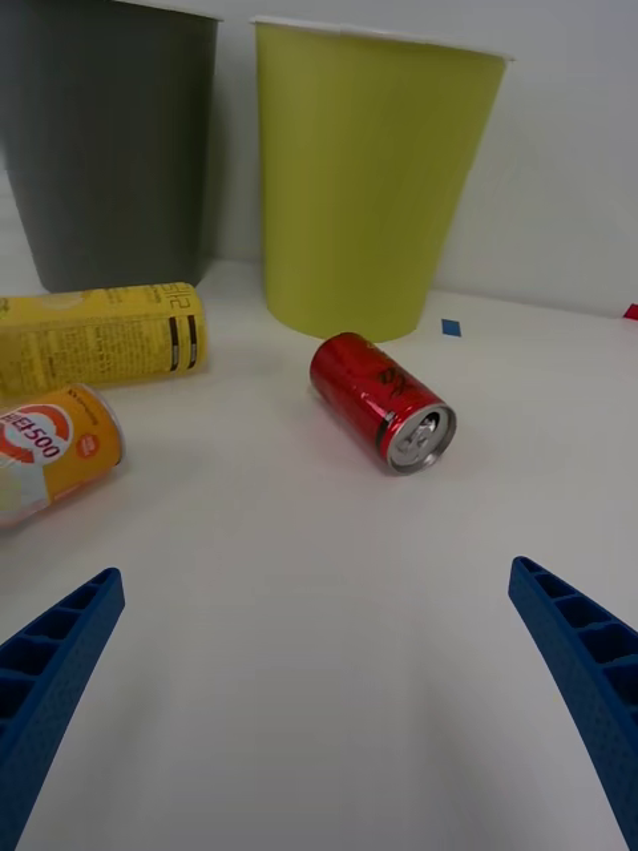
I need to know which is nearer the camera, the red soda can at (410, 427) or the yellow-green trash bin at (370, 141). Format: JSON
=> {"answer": "red soda can"}
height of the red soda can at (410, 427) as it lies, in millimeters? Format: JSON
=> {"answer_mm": 53}
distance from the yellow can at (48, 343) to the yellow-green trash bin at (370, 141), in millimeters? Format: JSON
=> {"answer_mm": 260}
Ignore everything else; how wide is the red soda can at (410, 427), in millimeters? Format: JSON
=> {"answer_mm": 48}
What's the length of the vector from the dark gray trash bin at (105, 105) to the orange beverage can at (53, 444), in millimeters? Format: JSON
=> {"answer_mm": 278}
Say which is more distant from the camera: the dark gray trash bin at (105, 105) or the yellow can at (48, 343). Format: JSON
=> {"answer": "dark gray trash bin"}
